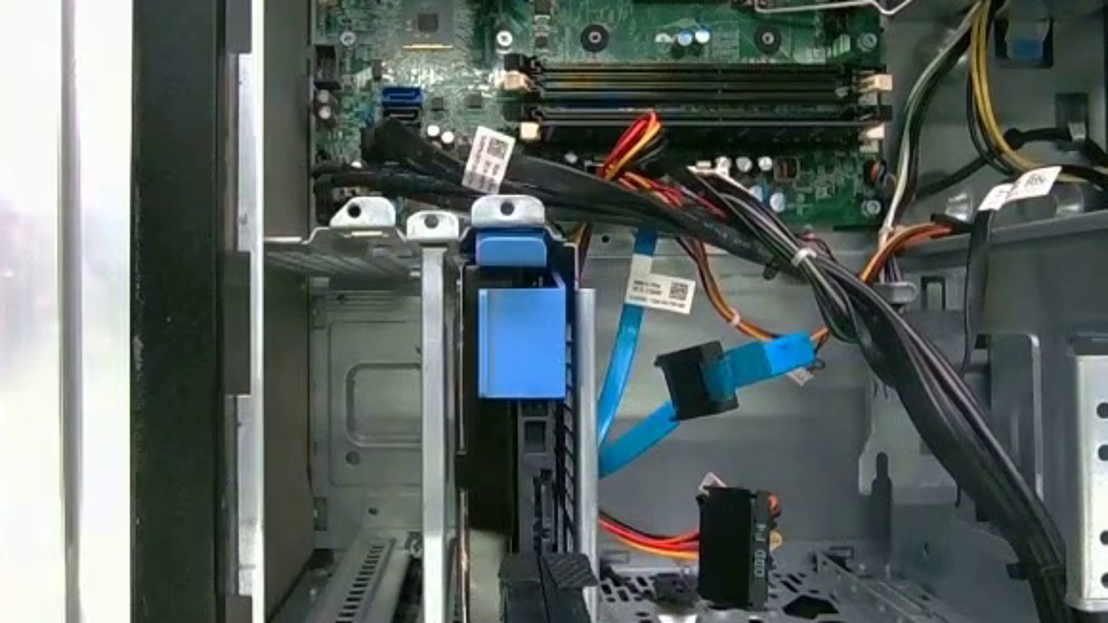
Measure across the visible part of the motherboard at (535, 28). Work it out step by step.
Actual span ≈ 24.1 cm
Opposite edges: (316, 28), (879, 28)
Span in the image = 879 − 316 = 563 px
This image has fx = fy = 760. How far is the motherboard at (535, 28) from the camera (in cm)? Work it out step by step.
Depth = focal length × actual span ÷ span in the image = 760 × 24.1 ÷ 563 = 32.5 cm
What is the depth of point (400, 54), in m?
0.321
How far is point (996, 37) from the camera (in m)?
0.336
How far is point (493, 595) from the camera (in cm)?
18.3
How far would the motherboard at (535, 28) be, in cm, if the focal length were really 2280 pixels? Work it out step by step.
Depth = focal length × actual span ÷ span in the image = 2280 × 24.1 ÷ 563 = 97.6 cm
